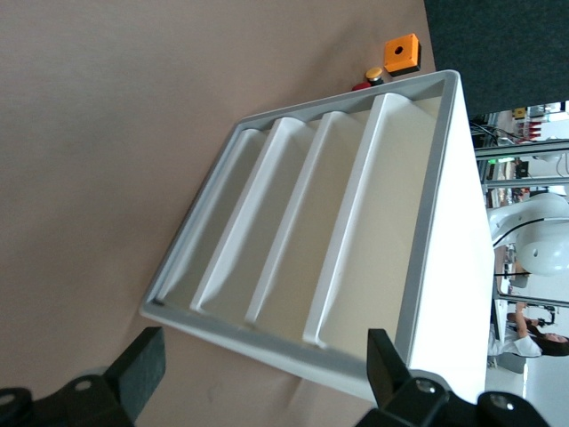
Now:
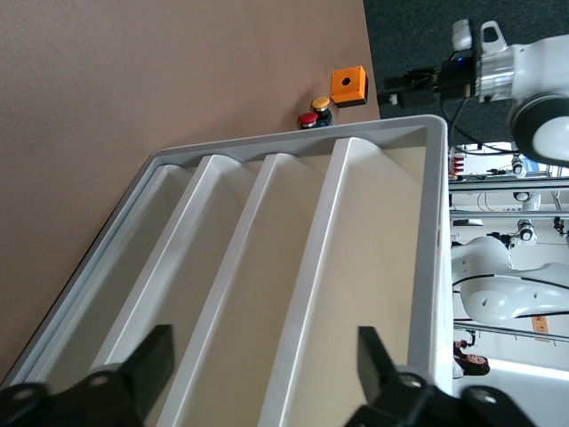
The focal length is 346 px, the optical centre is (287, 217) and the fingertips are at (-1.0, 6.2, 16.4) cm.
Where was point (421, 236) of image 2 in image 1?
[429, 166]
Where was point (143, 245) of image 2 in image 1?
[234, 191]
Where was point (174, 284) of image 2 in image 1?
[257, 217]
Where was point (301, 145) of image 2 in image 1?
[350, 103]
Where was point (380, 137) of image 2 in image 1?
[409, 91]
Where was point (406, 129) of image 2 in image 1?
[429, 83]
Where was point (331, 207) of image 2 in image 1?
[368, 149]
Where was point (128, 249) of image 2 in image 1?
[223, 194]
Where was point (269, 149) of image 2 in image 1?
[326, 109]
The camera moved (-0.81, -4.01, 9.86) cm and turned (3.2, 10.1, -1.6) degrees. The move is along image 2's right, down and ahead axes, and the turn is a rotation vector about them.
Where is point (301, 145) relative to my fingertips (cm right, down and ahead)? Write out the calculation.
In image 1: (350, 103)
Lens distortion: small
Corrected for the turn = (350, 103) rotated by (-3.2, -10.1, 1.6) degrees = (291, 127)
Parallax in y = 127 − 145 = -18 px
Pixels from centre = 127 − 217 = -90 px
Depth = (focal length × move down − pixels from centre × move ahead) / parallax = (346 × (-4.01) − (-90) × 9.86) / (-18) = (-1387.46 − (-887.4)) / (-18) = -500.06 / (-18) = 27.8 cm
Right of the camera = (x − centre x) × depth / focal length = (301 − 287) × 27.8 / 346 = 1.1 cm
Down from the camera = (y − centre y) × depth / focal length = (145 − 217) × 27.8 / 346 = -5.8 cm
Offset = (right, down, depth) − fingertips = (1.1, -5.8, 27.8) − (-1.0, 6.2, 16.4) = (2.1, -12.0, 11.4) cm
Between the fingers? no
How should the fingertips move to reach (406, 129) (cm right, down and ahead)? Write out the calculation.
In image 1: (429, 83)
Lens distortion: small
Corrected for the turn = (429, 83) rotated by (-3.2, -10.1, 1.6) degrees = (363, 114)
Parallax in x = 363 − 406 = -43 px
Pixels from centre = 363 − 287 = 76 px
Depth = (focal length × move right − pixels from centre × move ahead) / parallax = (346 × (-0.81) − 76 × 9.86) / (-43) = (-280.26 − 749.36) / (-43) = -1029.62 / (-43) = 23.9 cm
Right of the camera = (x − centre x) × depth / focal length = (406 − 287) × 23.9 / 346 = 8.2 cm
Down from the camera = (y − centre y) × depth / focal length = (129 − 217) × 23.9 / 346 = -6.1 cm
Offset = (right, down, depth) − fingertips = (8.2, -6.1, 23.9) − (-1.0, 6.2, 16.4) = (9.2, -12.3, 7.5) cm
Between the fingers? no
